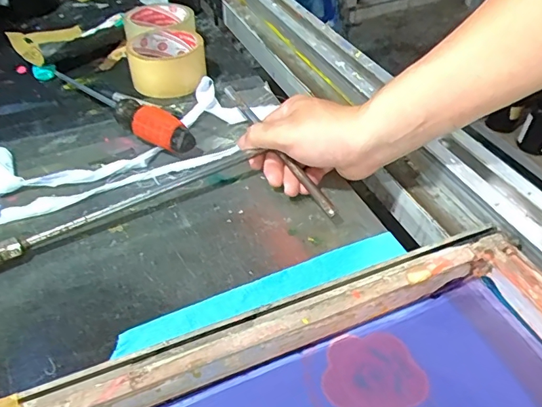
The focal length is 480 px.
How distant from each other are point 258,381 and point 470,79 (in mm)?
264

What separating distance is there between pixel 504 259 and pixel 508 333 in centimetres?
5.2

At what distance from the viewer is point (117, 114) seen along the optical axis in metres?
0.511

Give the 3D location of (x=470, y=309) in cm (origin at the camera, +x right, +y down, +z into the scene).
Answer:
(14.3, 7.6, 34.2)

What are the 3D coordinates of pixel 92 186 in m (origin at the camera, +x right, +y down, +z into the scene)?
(-0.164, -0.015, 0.440)

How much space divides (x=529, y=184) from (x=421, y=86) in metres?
0.122

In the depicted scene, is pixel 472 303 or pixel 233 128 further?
pixel 233 128

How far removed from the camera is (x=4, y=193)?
0.432m

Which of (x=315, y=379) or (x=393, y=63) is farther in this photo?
(x=393, y=63)

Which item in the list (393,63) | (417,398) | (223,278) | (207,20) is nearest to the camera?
(417,398)

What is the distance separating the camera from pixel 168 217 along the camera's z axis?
41.1 centimetres

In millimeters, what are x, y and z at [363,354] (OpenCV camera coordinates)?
(60, 99, 313)

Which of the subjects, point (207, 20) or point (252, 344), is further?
point (207, 20)

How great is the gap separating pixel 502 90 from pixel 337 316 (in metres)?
0.208

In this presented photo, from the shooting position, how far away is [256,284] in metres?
0.359

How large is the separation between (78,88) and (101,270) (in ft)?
0.928

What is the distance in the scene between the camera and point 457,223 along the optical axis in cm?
40.9

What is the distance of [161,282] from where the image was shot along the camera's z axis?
0.361 metres

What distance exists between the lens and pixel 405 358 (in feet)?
1.019

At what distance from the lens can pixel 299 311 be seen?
0.312m

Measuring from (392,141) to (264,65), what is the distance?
321 mm

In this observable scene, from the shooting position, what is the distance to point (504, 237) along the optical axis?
14.26 inches

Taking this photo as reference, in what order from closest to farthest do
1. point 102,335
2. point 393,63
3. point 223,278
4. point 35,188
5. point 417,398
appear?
1. point 417,398
2. point 102,335
3. point 223,278
4. point 35,188
5. point 393,63
